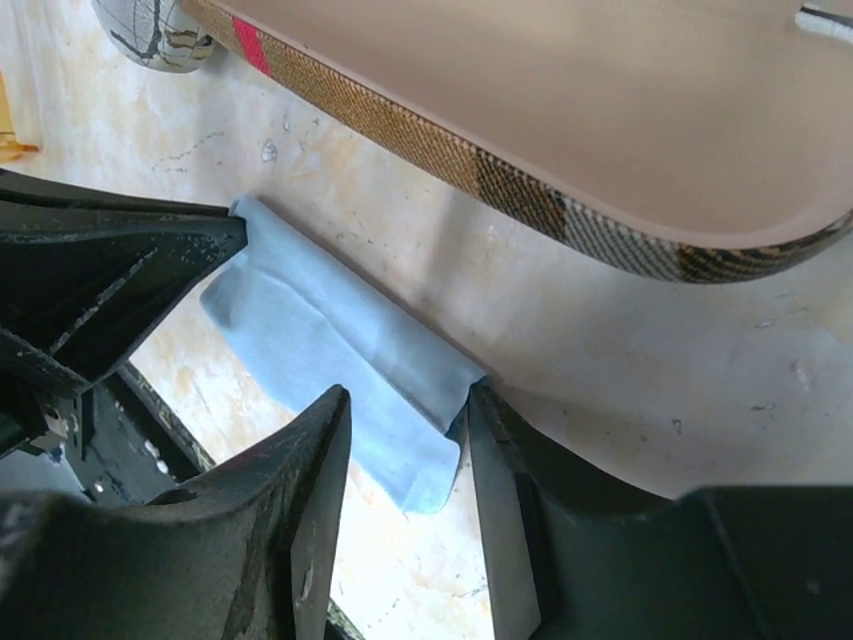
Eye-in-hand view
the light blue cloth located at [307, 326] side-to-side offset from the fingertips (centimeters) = left by 4.1
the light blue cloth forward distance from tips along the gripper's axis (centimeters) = 4.5
